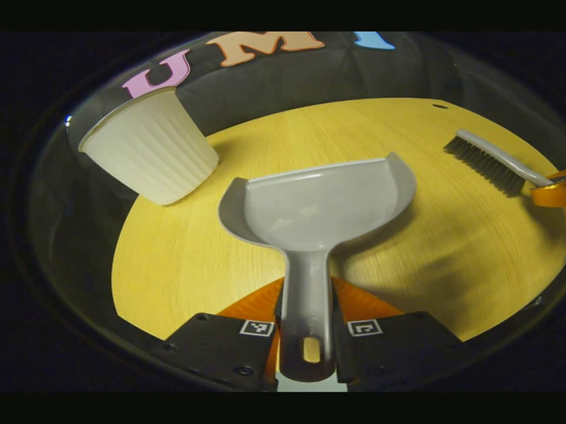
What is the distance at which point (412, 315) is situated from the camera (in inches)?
2.35

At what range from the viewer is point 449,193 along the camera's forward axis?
0.149 meters

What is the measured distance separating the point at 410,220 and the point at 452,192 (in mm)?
78

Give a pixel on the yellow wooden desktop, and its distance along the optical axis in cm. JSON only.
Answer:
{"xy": [181, 259], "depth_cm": 21.2}

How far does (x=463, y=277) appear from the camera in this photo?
0.095 metres

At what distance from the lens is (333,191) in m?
0.191

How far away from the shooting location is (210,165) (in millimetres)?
316

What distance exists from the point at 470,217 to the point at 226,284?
26.7 centimetres

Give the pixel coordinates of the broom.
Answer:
(487, 162)

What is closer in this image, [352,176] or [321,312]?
[321,312]

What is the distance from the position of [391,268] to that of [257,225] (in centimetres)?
13.8

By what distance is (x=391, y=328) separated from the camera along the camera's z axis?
0.182ft

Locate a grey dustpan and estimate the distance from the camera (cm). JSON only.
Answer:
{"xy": [316, 203], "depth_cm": 18.9}

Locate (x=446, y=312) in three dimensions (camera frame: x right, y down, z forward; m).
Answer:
(0.125, 0.092, 0.084)

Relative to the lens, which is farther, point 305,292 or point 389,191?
point 389,191

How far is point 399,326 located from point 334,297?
0.160ft

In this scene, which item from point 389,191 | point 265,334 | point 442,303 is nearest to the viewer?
point 265,334

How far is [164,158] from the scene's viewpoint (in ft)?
0.742

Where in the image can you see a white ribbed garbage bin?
(148,147)

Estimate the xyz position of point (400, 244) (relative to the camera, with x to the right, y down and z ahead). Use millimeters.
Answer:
(101, 33, 139)

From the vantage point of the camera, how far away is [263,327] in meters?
0.069
